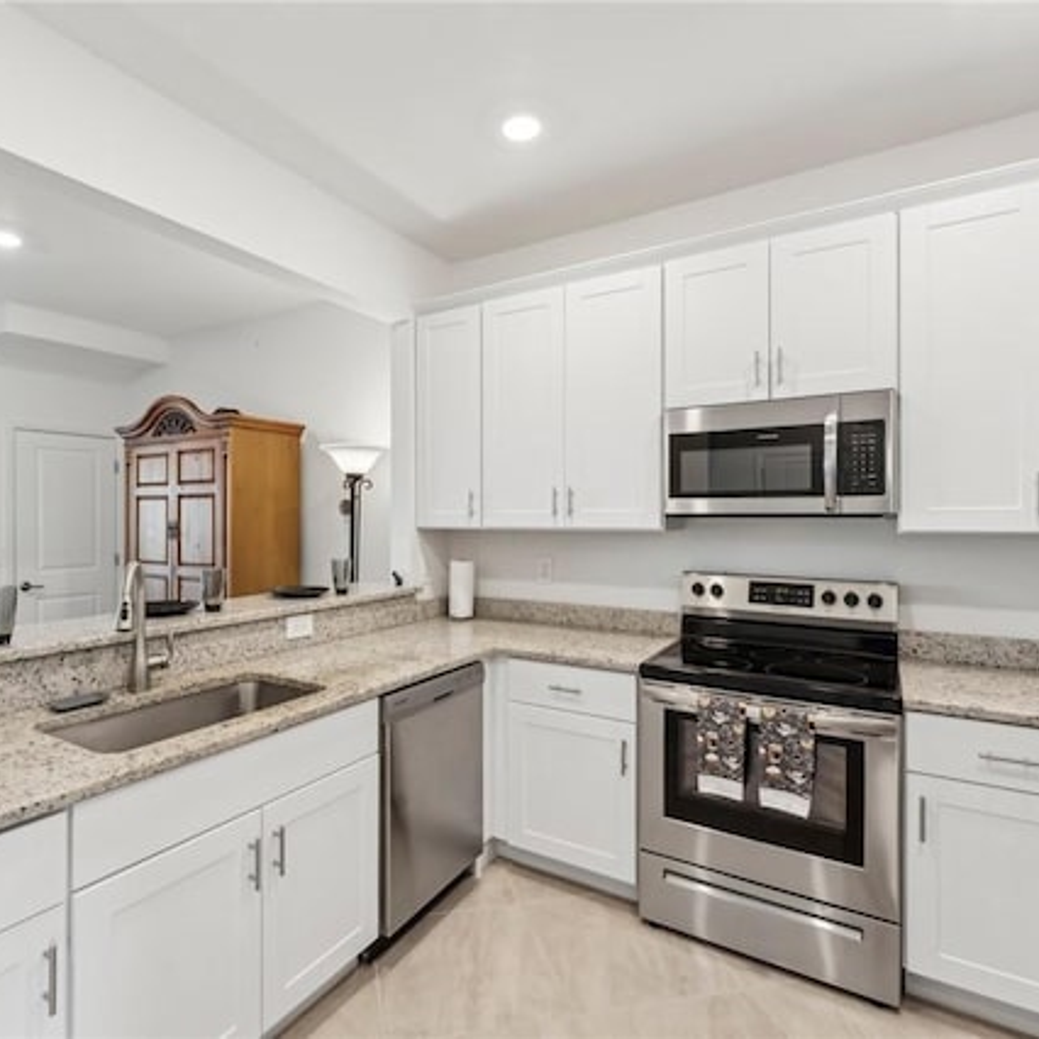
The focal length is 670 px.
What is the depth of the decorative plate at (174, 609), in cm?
244.3
